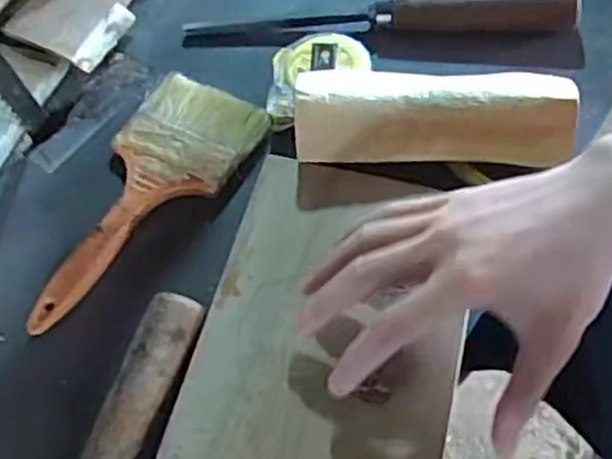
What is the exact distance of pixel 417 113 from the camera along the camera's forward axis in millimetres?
433

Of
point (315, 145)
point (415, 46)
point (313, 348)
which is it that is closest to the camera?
point (313, 348)

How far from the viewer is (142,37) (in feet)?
1.838

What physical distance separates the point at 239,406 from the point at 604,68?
0.332 m

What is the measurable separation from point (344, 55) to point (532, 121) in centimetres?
14.1

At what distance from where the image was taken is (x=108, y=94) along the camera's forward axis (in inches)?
21.38

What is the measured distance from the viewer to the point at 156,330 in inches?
16.45

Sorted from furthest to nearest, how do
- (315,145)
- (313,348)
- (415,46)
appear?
(415,46) > (315,145) > (313,348)

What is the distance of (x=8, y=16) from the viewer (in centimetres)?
56.6

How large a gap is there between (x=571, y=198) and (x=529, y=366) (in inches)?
3.35

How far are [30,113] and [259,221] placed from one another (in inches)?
7.82

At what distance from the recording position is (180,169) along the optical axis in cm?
48.5

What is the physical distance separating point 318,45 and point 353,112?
8.3 cm

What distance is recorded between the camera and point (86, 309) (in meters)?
0.466

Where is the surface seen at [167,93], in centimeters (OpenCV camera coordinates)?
(-9.8, -9.9, 52.3)

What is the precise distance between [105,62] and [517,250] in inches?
14.12

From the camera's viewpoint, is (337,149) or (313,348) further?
(337,149)

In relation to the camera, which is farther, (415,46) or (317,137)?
(415,46)

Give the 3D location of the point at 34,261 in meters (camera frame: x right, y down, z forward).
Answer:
(-0.168, 0.017, 0.486)

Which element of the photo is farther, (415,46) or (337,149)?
(415,46)

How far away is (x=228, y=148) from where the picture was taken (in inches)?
19.18

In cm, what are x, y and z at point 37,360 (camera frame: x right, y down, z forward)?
(-15.4, 7.4, 46.2)

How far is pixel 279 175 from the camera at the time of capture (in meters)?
0.457
